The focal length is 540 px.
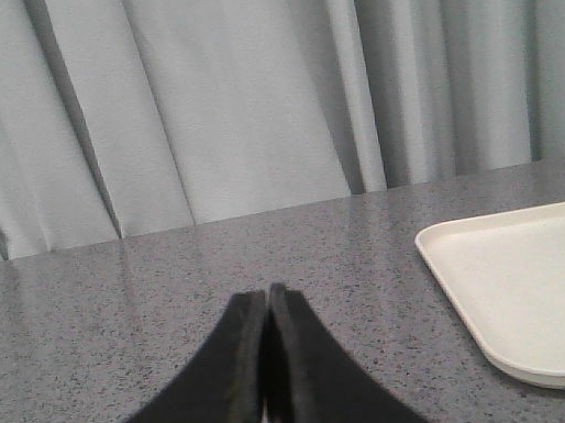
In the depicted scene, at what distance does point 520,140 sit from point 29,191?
57.8 cm

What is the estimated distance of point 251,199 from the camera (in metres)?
0.64

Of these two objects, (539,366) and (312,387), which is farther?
(539,366)

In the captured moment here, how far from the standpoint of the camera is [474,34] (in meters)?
0.62

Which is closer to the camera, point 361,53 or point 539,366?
point 539,366

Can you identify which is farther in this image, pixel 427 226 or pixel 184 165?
pixel 184 165

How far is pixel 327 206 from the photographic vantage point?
2.012 feet

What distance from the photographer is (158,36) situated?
0.60m

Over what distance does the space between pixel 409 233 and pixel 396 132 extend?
209 mm

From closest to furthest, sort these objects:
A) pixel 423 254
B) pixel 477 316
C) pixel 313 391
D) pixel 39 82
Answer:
1. pixel 313 391
2. pixel 477 316
3. pixel 423 254
4. pixel 39 82

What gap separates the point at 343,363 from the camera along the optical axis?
86 mm

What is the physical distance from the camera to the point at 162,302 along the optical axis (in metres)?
0.44

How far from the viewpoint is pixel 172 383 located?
7.9 cm

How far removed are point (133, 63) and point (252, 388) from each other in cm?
55.3

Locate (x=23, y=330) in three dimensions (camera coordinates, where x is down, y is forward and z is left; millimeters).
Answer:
(97, 440, 212)

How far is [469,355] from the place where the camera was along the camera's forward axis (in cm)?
29.7

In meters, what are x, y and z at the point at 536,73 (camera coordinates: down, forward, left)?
(-0.166, 0.658, -0.304)

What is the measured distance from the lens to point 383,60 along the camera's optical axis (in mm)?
637

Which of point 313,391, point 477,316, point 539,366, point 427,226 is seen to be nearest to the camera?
point 313,391

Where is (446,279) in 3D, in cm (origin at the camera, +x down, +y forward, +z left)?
(4.8, 38.3, -11.5)

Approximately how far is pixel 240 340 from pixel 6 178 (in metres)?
0.61

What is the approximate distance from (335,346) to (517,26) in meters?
0.62

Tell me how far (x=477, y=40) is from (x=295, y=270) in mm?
366
